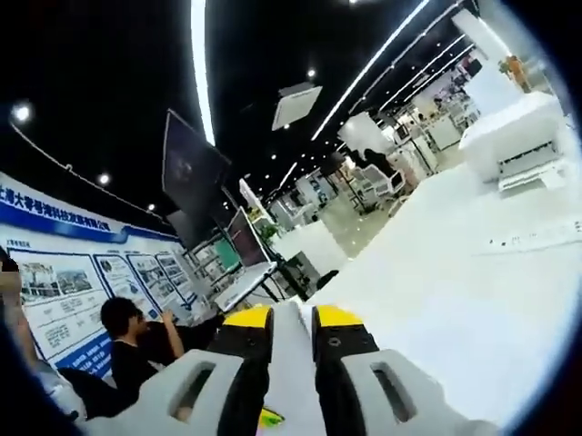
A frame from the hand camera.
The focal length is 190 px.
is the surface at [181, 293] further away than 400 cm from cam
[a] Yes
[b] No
[b]
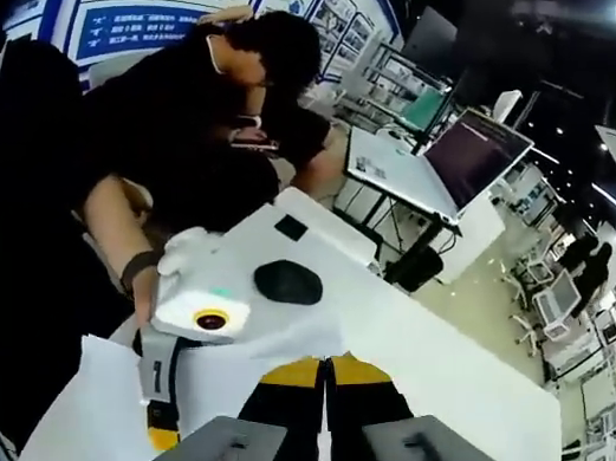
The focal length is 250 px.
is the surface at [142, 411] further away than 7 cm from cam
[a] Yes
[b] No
[a]
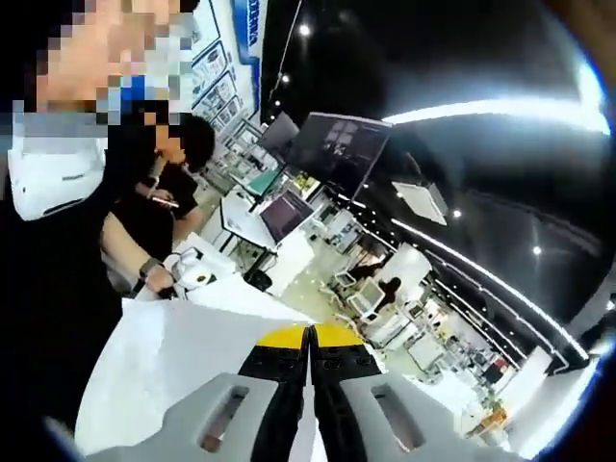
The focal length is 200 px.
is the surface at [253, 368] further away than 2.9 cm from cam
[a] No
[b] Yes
[b]
